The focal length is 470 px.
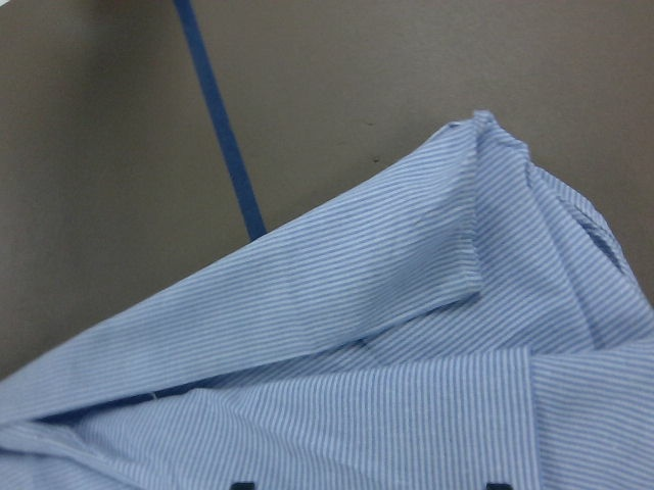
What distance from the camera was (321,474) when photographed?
0.199 metres

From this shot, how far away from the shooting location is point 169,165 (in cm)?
27.1

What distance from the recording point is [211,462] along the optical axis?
0.686ft

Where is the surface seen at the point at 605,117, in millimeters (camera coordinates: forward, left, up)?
(250, -147, 67)

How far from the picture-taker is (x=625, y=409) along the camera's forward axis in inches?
7.58

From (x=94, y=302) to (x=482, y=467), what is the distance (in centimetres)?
20.6

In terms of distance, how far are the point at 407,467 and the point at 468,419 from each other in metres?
0.031

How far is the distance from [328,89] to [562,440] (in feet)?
0.690

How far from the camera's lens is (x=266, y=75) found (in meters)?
0.279

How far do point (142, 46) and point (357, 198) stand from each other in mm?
177

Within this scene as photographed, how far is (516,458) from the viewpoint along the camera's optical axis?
0.599 ft

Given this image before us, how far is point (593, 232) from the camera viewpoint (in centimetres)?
22.3

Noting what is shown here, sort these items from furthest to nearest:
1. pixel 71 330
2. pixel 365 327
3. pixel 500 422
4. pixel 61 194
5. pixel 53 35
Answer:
pixel 53 35, pixel 61 194, pixel 71 330, pixel 365 327, pixel 500 422

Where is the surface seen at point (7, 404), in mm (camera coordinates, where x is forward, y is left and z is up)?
(232, 159, -80)

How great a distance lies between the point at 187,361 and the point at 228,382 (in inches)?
0.86

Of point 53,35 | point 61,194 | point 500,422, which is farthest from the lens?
point 53,35

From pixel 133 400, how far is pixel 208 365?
4.5 centimetres

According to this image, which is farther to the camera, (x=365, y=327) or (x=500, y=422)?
(x=365, y=327)

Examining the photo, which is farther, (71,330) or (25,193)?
(25,193)

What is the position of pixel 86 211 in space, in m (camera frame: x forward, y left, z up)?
(0.270, 0.138, 0.018)

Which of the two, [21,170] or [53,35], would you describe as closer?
[21,170]

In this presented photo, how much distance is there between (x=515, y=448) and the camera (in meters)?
0.183

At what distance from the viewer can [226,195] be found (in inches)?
10.35
